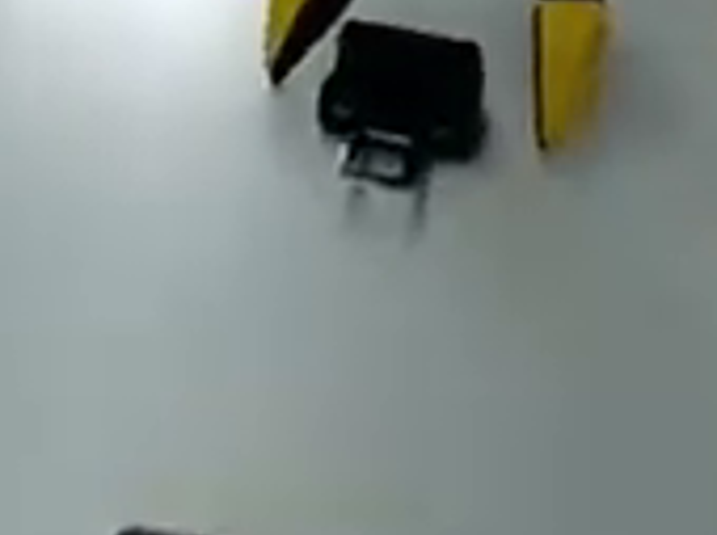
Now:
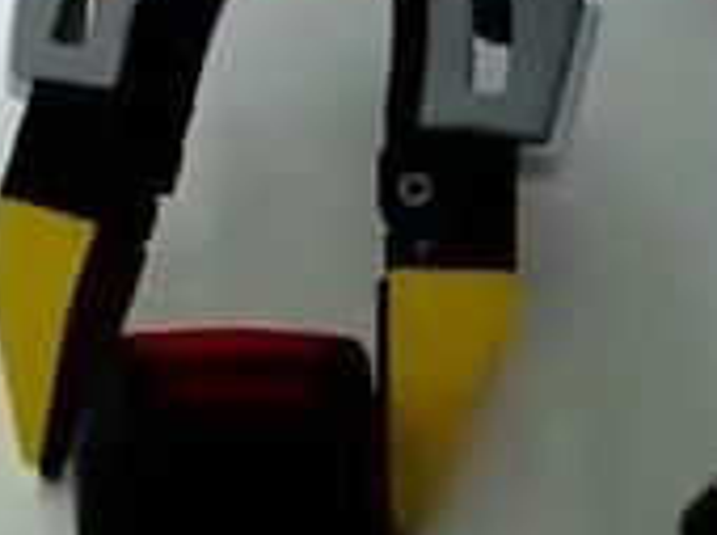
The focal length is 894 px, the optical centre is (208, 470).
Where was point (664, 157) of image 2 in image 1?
out of view
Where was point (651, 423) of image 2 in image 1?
out of view
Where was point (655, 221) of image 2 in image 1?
out of view
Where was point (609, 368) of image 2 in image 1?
[689, 448]
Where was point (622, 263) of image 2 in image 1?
out of view
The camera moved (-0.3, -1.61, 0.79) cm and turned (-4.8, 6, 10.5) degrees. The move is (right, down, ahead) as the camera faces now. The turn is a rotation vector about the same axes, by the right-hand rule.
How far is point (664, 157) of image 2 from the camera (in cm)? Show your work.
Match in image 1: out of view, so can't triangulate
Depth ≈ 22.7 cm
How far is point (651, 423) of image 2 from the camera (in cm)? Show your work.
Match in image 1: out of view, so can't triangulate
Depth ≈ 17.3 cm
